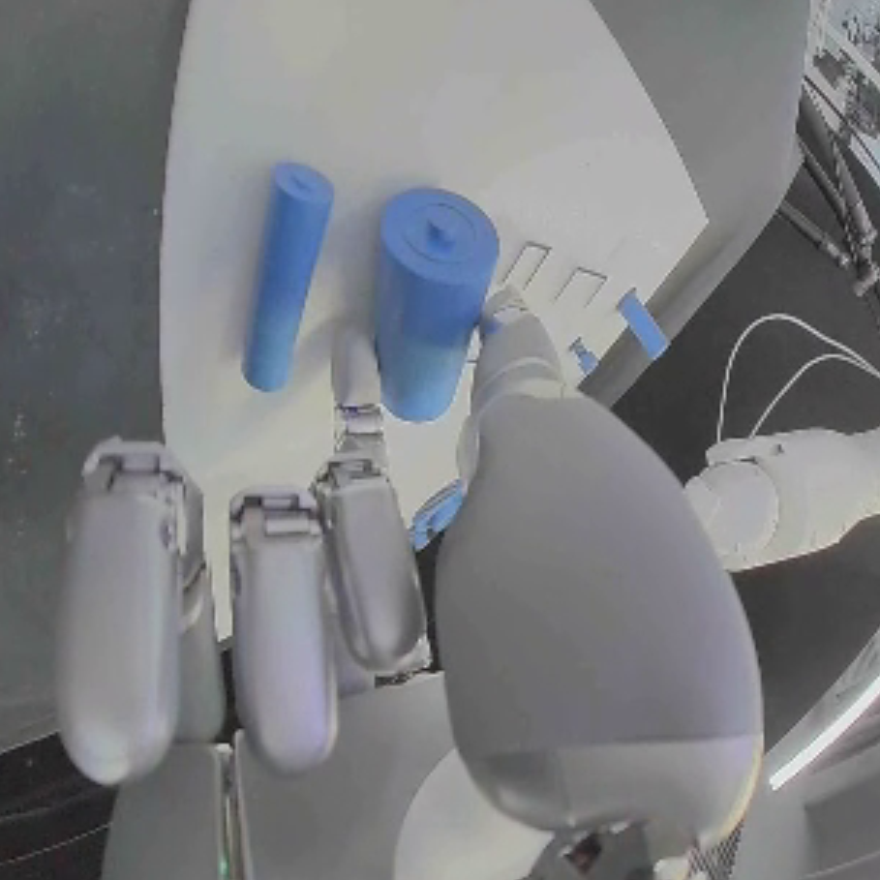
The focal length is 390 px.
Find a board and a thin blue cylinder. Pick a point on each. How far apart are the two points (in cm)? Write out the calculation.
Board: at (425, 15), depth ≈ 6.9 cm
Thin blue cylinder: at (286, 277), depth ≈ 8.4 cm
Difference in the image plane ≈ 5.7 cm
Depth difference = 8.4 − 6.9 = 1.5 cm
Distance = √(difference in the image plane² + depth difference²) = √(5.7² + 1.5²) = 5.9 cm
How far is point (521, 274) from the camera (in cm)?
14.9
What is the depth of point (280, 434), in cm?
15.5
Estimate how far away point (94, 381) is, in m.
0.08
